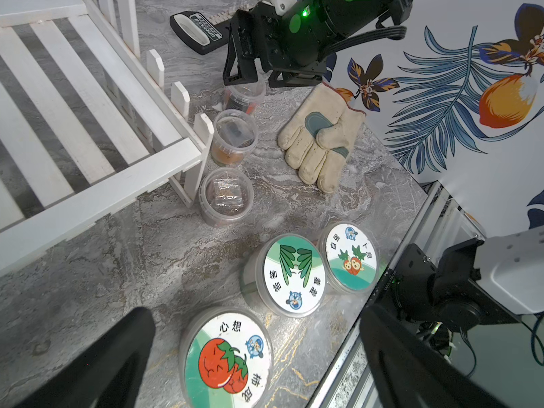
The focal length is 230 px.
The left/right displacement of the work glove relative to the tool tip is 11.7 centimetres to the right.
The axial distance from the jaws to the work glove is 37.0 centimetres.
